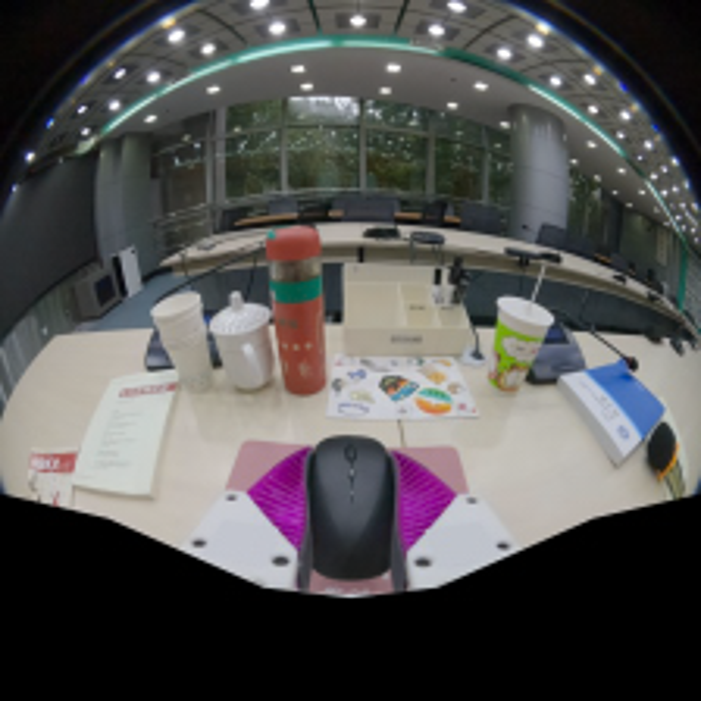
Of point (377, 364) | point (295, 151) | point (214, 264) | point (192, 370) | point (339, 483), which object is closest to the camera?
point (339, 483)

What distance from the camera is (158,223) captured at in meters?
3.685

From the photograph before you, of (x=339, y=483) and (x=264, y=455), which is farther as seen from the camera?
(x=264, y=455)

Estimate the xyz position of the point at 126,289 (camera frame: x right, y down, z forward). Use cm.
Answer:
(-331.3, -88.8, 292.1)

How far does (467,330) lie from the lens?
0.441m

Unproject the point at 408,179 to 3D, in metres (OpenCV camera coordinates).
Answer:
(1.046, -3.092, 4.225)

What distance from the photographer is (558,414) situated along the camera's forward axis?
329 mm

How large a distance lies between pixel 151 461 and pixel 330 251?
136.3cm

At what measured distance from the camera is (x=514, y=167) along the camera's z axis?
278.5 cm

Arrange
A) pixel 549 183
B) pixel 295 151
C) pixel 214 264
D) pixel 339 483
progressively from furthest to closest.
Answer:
pixel 295 151 → pixel 549 183 → pixel 214 264 → pixel 339 483

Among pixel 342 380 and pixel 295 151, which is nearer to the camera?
pixel 342 380

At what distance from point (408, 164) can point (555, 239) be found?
2939mm

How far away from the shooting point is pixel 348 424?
34.0cm

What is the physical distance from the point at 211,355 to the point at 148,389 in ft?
0.437

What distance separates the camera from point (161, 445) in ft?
0.916

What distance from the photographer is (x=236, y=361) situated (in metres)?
0.352

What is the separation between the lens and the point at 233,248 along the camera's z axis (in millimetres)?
1421

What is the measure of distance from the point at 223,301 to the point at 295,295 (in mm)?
1768

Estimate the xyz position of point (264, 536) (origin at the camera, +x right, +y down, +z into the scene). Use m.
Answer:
(-0.029, 0.062, 0.072)

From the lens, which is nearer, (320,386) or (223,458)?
(223,458)

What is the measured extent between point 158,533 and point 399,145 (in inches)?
213.23

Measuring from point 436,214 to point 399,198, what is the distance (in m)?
2.265

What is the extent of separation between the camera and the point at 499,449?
11.55 inches
